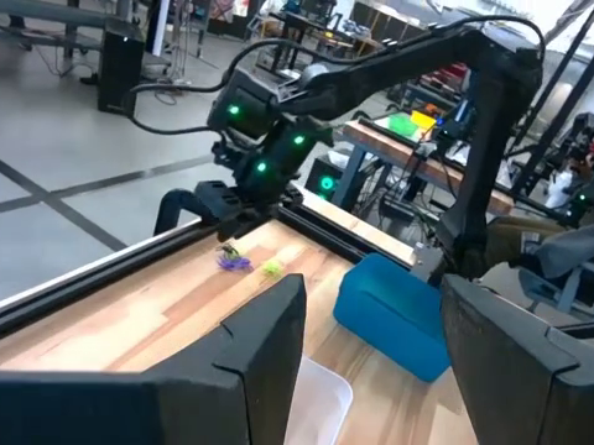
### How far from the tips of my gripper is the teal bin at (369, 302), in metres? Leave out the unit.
0.433

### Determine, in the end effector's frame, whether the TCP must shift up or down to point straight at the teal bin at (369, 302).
down

